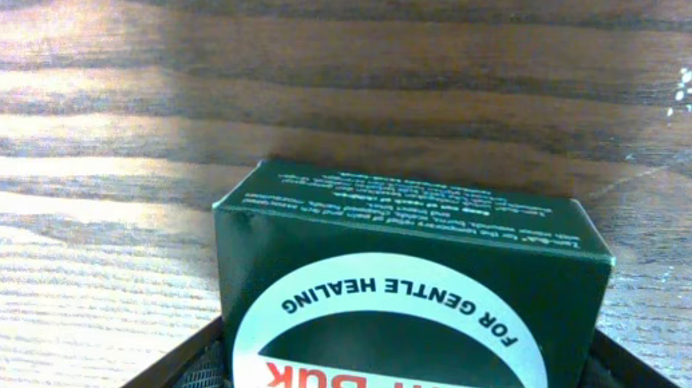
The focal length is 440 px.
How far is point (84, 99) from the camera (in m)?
0.094
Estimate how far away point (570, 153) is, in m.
0.085
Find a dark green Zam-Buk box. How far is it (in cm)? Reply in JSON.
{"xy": [412, 289], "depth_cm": 6.9}
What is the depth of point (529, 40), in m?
0.080
